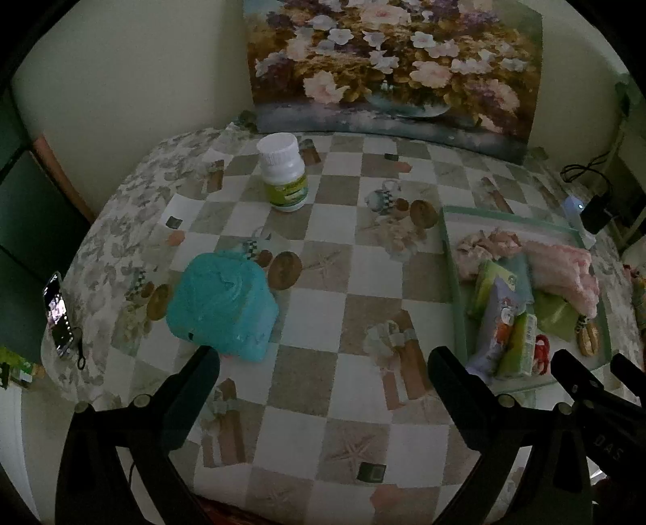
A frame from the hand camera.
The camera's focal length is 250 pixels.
Depth reading at pixel (282, 464)? (in metres) No need to be exact. Just the number. Answer: 0.19
what is distance of pixel (443, 194) to the camera
(in metres) No need to be exact. Just the number. Answer: 0.33
Is pixel (134, 269) less than 0.23 meters from the camera? Answer: no
Is pixel (219, 322) out past 0.08 meters from the camera? Answer: yes
Measure how far pixel (442, 201) and pixel (268, 282) are from each other. (in metres) No need to be exact. Just the number. Answer: 0.27
What's the distance to pixel (163, 301) from the camera position? (in metres) No need to be exact. Just the number. Answer: 0.28
Quick one: depth of pixel (442, 201)? (in metres) No need to be exact. Just the number. Answer: 0.32
